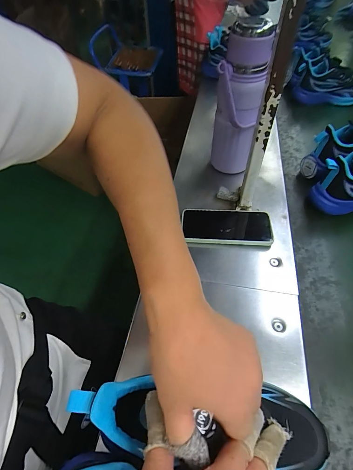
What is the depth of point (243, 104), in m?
0.455
